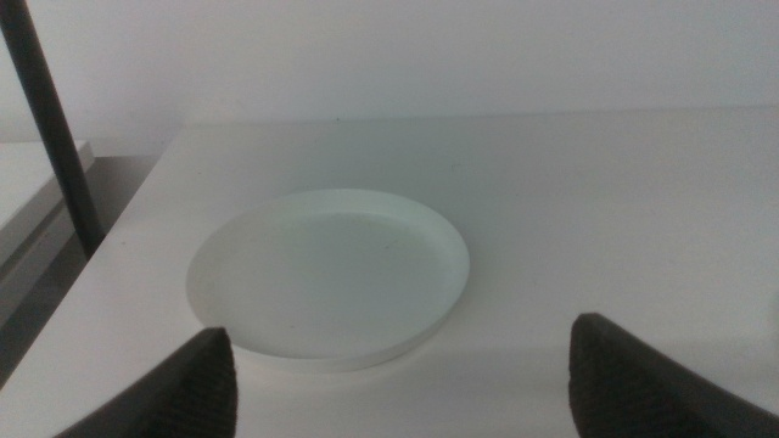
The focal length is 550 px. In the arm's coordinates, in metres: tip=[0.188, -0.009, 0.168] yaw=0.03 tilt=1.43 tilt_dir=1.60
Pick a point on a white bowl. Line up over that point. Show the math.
White bowl: pixel (330, 274)
Where the gripper would land: below the image
Offset right in the image ≈ -0.043 m
Offset up in the image ≈ 0.221 m
Image right, in the arm's axes = (cos(yaw), sin(yaw)) = (cos(0.03), sin(0.03)) = (1.000, 0.030)
Image up, in the arm's axes = (-sin(yaw), cos(yaw)) = (-0.030, 1.000)
Move = offset right × image right + offset up × image up = -0.043 × (1.000, 0.030) + 0.221 × (-0.030, 1.000) = (-0.050, 0.220) m
New position = tip + move = (0.188, -0.009) + (-0.050, 0.220) = (0.138, 0.211) m
Distance to move = √((-0.050)² + 0.220²) = 0.226 m
Lined up to begin with (within 0.02 m)? 0.226 ≥ 0.02, so no
